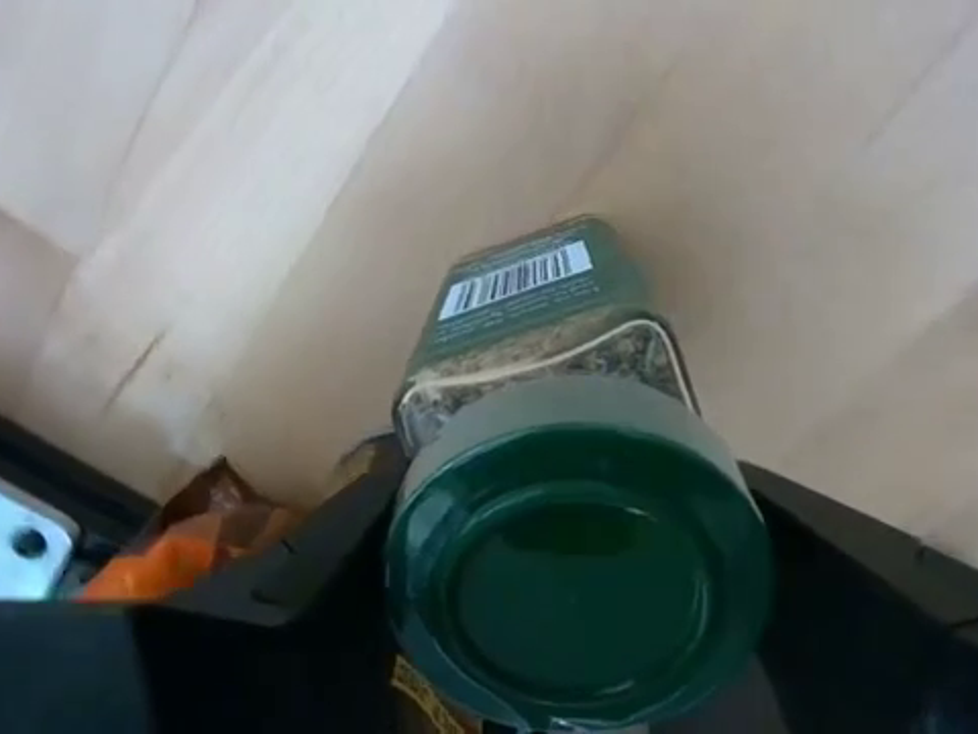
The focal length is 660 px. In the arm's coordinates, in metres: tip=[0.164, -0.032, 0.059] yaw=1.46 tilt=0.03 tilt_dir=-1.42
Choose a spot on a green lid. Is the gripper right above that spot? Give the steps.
Green lid: at (581, 580)
Going straight down, the gripper lands at: (554, 488)
Error right in the image ≈ 0.001 m
Error up in the image ≈ 0.008 m (measured in the arm's xy plane; from this camera angle, the point appears below the landing spot)
Image right, in the arm's axes = (cos(yaw), sin(yaw)) = (cos(1.46), sin(1.46)) = (0.111, 0.994)
Image up, in the arm's axes = (-sin(yaw), cos(yaw)) = (-0.994, 0.111)
Move = error right * image right + error up * image up = 0.001 * (0.111, 0.994) + 0.008 * (-0.994, 0.111) = (-0.008, 0.002) m
Goal = tip + move = (0.164, -0.032) + (-0.008, 0.002) = (0.156, -0.030) m
Length of the move = sqrt((-0.008)^2 + 0.002^2) = 0.008 m
Lined up (within 0.02 m)? 0.008 < 0.02, so yes
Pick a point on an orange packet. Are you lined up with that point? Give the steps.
Orange packet: at (170, 551)
Going straight down, the gripper lands at: (554, 488)
Error right in the image ≈ -0.089 m
Error up in the image ≈ -0.039 m
Image right, in the arm's axes = (cos(yaw), sin(yaw)) = (cos(1.46), sin(1.46)) = (0.111, 0.994)
Image up, in the arm's axes = (-sin(yaw), cos(yaw)) = (-0.994, 0.111)
Move = error right * image right + error up * image up = -0.089 * (0.111, 0.994) + (-0.039) * (-0.994, 0.111) = (0.029, -0.093) m
Goal = tip + move = (0.164, -0.032) + (0.029, -0.093) = (0.193, -0.125) m
Length of the move = sqrt(0.029^2 + (-0.093)^2) = 0.097 m
Lined up (within 0.02 m)? 0.097 >= 0.02, so no
